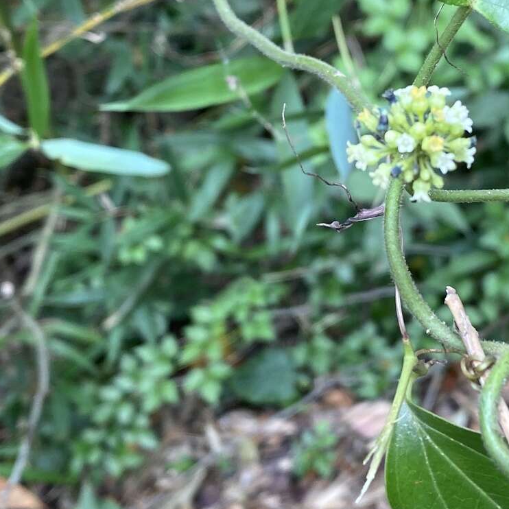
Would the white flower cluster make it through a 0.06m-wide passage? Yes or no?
Yes.
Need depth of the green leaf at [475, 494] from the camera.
0.212m.
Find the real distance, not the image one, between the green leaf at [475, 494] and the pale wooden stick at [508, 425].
It comes to 0.033m.
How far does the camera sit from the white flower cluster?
The camera is 0.200m from the white flower cluster.
